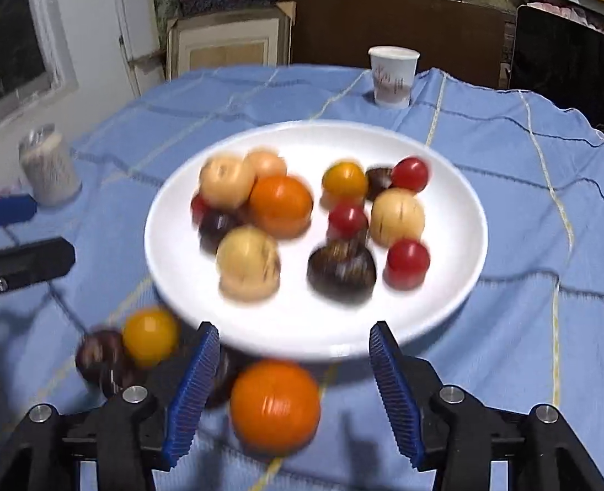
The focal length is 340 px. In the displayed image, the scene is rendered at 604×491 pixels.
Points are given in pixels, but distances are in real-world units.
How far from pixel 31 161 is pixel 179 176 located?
0.20 metres

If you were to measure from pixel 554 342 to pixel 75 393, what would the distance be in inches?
12.97

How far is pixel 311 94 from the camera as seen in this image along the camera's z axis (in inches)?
20.00

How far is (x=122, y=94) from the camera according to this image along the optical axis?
1304mm

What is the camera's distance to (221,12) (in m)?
1.25

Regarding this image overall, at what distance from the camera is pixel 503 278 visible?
222 mm

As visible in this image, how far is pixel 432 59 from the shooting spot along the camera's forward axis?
1.07 m

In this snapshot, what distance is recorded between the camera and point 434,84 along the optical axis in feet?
1.70

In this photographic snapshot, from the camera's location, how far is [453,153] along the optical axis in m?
0.36

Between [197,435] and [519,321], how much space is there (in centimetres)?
21.2

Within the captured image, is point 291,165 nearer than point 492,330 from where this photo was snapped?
No

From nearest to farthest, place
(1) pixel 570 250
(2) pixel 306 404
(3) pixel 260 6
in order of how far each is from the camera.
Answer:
(2) pixel 306 404
(1) pixel 570 250
(3) pixel 260 6

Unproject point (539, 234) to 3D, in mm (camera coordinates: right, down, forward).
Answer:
(207, -9, 243)

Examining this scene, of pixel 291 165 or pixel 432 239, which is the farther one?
pixel 291 165

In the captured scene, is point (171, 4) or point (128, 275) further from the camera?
point (171, 4)

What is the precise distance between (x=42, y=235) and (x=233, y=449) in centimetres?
31.6

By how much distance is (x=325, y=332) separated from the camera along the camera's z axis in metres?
0.20

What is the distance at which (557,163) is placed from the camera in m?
0.34

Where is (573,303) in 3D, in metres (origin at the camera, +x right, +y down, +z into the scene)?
(0.212, 0.045, 0.200)

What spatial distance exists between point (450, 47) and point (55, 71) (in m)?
1.58

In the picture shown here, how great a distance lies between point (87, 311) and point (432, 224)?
282 mm

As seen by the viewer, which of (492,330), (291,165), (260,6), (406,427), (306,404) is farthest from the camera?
(260,6)

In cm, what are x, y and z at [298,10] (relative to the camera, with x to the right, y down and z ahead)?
(-0.9, -95.1, 113.7)
